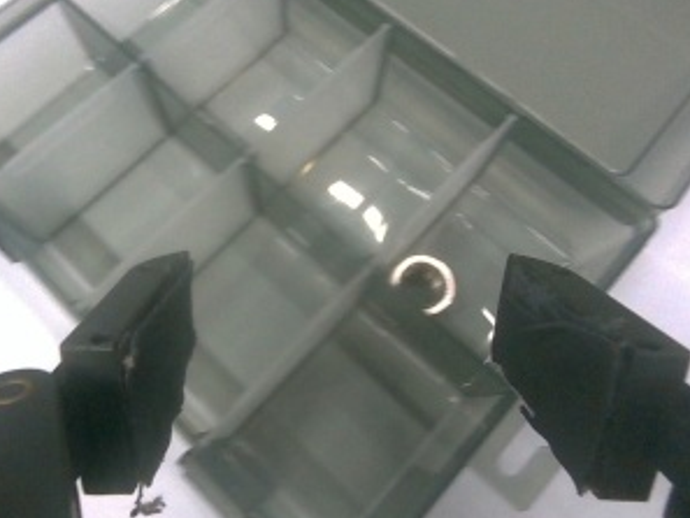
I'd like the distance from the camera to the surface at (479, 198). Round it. 19 cm
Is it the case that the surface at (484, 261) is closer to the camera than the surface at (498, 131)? Nope
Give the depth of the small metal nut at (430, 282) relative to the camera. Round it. 17 cm
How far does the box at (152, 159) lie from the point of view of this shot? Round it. 18 cm
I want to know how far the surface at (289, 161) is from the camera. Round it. 17 cm
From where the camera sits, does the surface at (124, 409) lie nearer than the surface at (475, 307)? Yep
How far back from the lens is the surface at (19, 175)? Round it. 14 cm
